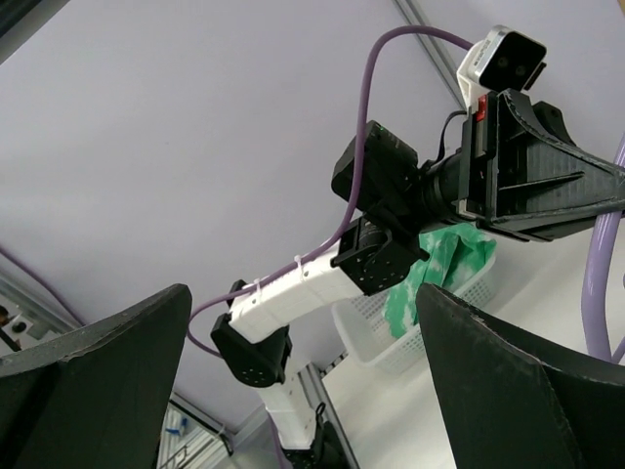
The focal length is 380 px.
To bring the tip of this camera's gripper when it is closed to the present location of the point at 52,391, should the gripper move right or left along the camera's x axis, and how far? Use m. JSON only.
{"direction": "left", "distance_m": 0.044}

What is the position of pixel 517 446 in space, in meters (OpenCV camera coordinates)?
(0.043, 0.043, 0.079)

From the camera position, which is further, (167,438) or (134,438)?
(167,438)

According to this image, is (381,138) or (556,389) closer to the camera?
(556,389)

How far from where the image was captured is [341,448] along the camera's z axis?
2.451ft

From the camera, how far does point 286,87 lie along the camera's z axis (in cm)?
81.6

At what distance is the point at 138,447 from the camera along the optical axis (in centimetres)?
10.3

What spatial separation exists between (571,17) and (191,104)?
0.669m

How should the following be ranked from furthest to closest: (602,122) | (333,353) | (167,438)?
1. (167,438)
2. (333,353)
3. (602,122)

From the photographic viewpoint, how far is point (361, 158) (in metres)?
0.323

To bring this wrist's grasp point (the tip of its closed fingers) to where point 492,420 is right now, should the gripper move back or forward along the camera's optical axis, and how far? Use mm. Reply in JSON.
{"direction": "back", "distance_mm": 60}

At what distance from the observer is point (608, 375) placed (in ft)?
0.215

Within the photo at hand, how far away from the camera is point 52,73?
2.317 feet

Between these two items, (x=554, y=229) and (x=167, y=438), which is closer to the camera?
(x=554, y=229)

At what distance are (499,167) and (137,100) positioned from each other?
0.722 m

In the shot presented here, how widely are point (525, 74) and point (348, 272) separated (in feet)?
0.764

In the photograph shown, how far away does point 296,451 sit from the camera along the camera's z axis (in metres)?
0.666

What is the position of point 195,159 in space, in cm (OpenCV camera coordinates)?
(-24.9, -16.6, 81.4)

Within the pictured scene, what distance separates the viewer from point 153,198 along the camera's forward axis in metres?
0.817

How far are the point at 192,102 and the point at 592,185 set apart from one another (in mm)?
737

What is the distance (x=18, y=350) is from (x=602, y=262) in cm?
86.8

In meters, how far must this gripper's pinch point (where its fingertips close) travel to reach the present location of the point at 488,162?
0.194

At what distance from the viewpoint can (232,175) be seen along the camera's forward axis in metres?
0.843

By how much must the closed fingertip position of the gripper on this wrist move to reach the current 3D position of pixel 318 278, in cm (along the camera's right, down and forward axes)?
(1.1, 2.4, 26.7)

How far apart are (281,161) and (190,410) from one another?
66.1 centimetres

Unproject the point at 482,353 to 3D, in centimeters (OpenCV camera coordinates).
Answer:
(4.2, 2.9, 9.4)

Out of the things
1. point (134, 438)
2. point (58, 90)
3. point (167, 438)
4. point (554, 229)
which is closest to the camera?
point (134, 438)
